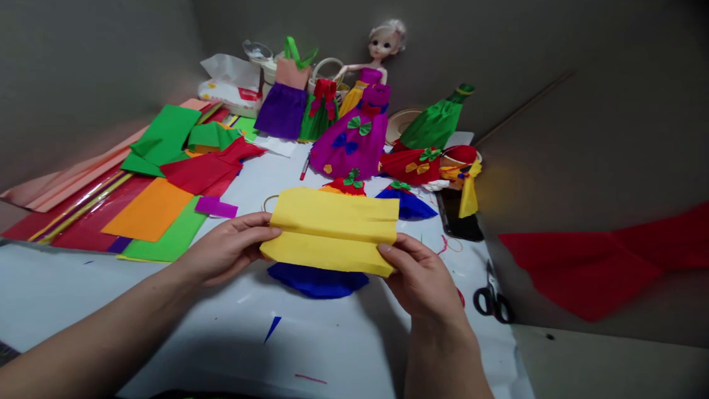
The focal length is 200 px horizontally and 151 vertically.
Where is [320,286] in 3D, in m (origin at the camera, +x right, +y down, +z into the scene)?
(-0.047, 0.158, 0.264)

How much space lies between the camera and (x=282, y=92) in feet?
1.328

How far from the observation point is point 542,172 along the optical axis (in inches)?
25.26

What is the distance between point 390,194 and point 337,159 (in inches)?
6.07

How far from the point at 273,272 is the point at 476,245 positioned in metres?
0.419

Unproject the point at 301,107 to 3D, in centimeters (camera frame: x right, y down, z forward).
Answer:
(-12.6, -29.1, 44.3)

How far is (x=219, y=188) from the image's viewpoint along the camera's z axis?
32.8cm

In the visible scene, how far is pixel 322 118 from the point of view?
0.465 meters

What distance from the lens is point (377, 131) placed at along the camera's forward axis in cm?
37.9

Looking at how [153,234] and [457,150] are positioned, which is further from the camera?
[457,150]

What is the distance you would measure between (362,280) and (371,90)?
0.404 metres

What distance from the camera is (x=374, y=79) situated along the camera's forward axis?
1.383ft

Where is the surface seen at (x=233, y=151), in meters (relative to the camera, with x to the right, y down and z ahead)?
(-0.258, -0.137, 0.375)

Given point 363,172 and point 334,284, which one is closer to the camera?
point 334,284

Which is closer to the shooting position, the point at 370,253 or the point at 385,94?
the point at 370,253

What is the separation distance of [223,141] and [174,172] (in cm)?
14.2

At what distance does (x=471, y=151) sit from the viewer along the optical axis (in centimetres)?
56.1

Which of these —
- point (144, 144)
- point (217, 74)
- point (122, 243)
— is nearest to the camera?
point (122, 243)

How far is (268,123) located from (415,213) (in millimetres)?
437

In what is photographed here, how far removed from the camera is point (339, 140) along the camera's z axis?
1.274 ft

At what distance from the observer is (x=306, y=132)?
1.572 ft

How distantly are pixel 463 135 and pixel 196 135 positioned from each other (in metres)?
0.661

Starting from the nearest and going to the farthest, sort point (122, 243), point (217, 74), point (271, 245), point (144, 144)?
point (271, 245), point (122, 243), point (144, 144), point (217, 74)
